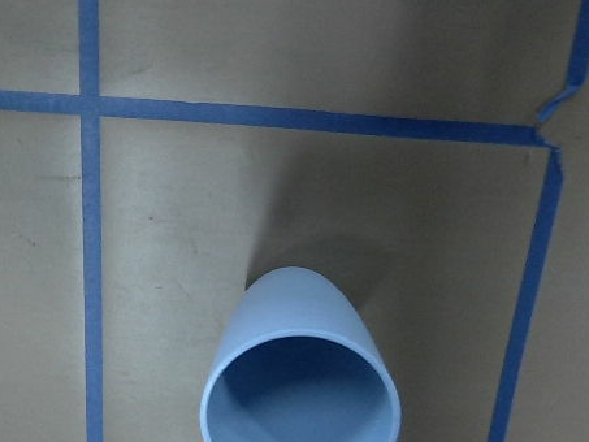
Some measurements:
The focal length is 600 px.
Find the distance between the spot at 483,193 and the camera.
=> 319 millimeters.
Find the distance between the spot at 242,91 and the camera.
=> 301 millimeters.
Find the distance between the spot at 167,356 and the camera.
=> 343 millimeters.
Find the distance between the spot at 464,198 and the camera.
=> 320 millimeters.
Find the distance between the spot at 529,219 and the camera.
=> 324 millimeters.
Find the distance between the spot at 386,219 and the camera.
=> 322 millimeters.
